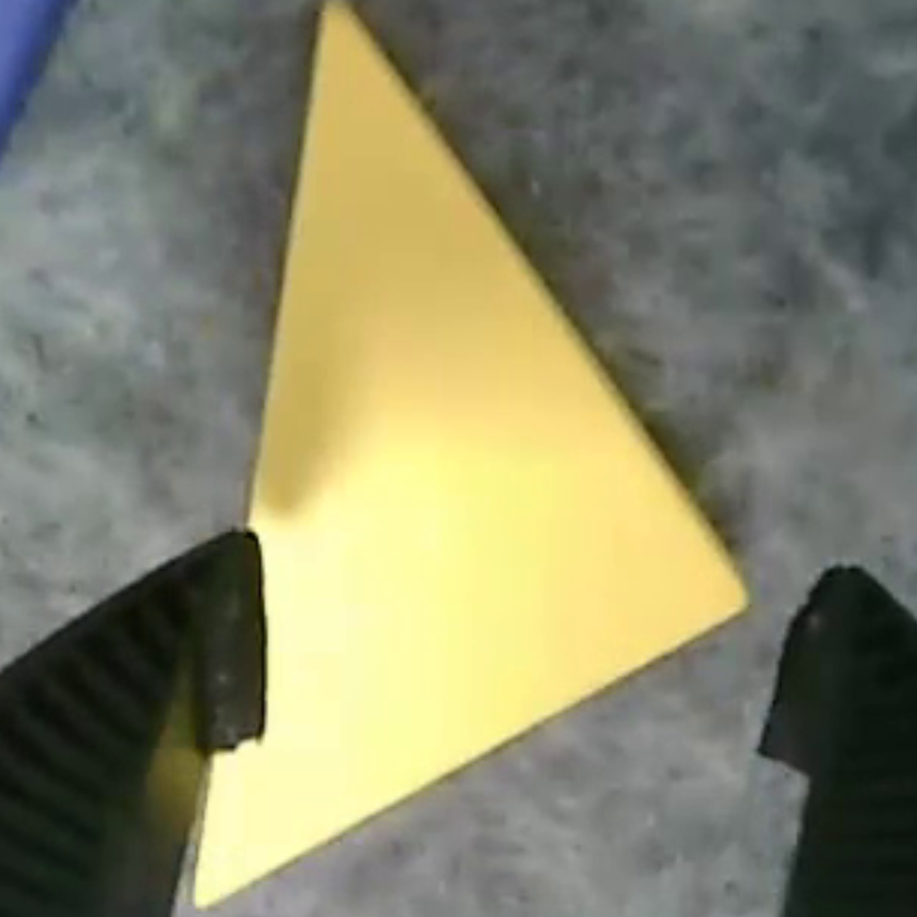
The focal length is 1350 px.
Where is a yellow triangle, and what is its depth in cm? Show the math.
Position in the image: (431, 515)
Edge pixels: (259, 452), (705, 517)
Span in the image = √((705 - 259)² + (517 - 452)²) = 451 px
Real span ≈ 4.5 cm
Depth = focal length · real span / span in the image = 1350 · 4.5 / 451 = 13.5 cm
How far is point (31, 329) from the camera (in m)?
0.14
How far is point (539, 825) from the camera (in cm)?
15.1
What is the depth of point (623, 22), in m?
0.12
